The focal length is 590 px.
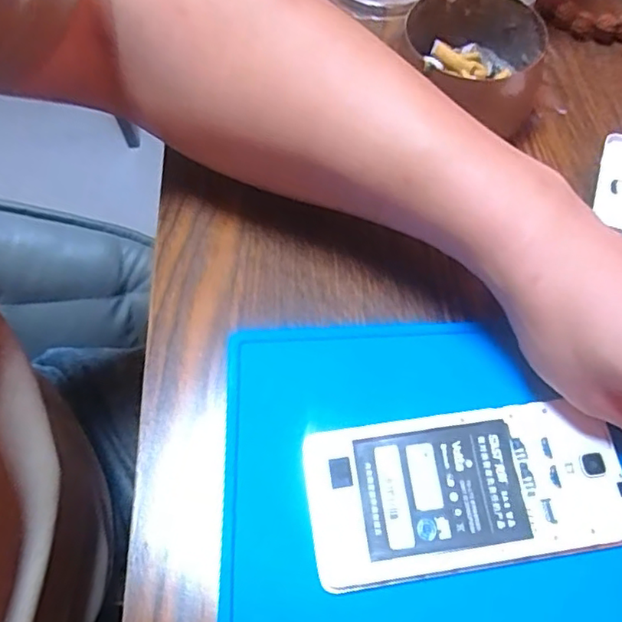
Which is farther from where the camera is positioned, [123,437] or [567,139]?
[123,437]

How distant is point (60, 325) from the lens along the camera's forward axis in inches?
23.56

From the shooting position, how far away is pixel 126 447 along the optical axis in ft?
1.614

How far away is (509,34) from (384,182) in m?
0.199

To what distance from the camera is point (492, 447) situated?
0.262 metres

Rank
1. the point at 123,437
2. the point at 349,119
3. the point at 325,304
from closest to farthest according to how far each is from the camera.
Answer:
1. the point at 349,119
2. the point at 325,304
3. the point at 123,437

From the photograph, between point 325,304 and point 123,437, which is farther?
point 123,437

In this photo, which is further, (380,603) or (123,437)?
(123,437)

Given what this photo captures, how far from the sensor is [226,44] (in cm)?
27.4

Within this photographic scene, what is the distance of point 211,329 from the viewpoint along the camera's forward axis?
12.34 inches

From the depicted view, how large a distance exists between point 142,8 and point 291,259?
0.131 metres

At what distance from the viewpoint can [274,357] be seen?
11.83 inches

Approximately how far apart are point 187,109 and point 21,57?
0.069 meters

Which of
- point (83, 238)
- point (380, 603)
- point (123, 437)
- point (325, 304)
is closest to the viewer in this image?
point (380, 603)

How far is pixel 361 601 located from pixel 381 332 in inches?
5.15

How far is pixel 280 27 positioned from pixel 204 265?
12.4 centimetres

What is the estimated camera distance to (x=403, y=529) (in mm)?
247

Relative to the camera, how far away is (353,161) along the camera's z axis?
0.873 ft

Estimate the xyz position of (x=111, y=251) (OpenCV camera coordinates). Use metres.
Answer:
(-0.186, -0.053, 0.593)

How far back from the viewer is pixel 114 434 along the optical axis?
0.496 m

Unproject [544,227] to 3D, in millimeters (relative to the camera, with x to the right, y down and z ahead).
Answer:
(97, -34, 239)

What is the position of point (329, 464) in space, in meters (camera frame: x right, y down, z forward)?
(0.009, 0.070, 0.259)

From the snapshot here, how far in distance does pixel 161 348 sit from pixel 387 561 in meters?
0.155
